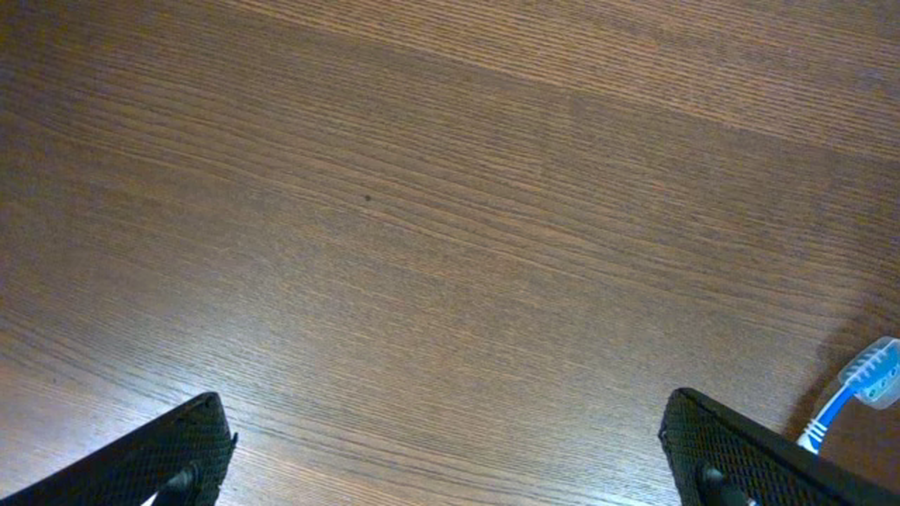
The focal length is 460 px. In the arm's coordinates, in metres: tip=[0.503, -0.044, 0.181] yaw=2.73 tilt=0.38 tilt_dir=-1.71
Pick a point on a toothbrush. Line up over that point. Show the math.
Toothbrush: pixel (869, 374)
Where the gripper would land: (482, 281)
Offset right in the image ≈ 0.215 m
Offset up in the image ≈ -0.045 m
Image right, in the arm's axes = (cos(yaw), sin(yaw)) = (cos(2.73), sin(2.73)) = (-0.916, 0.400)
Image up, in the arm's axes = (-sin(yaw), cos(yaw)) = (-0.400, -0.916)
Move = offset right × image right + offset up × image up = 0.215 × (-0.916, 0.400) + (-0.045) × (-0.400, -0.916) = (-0.179, 0.127) m
New position = tip + move = (0.503, -0.044) + (-0.179, 0.127) = (0.324, 0.083) m
Length of the move = √((-0.179)² + 0.127²) = 0.219 m
Lined up to begin with (within 0.02 m)? 0.219 ≥ 0.02, so no
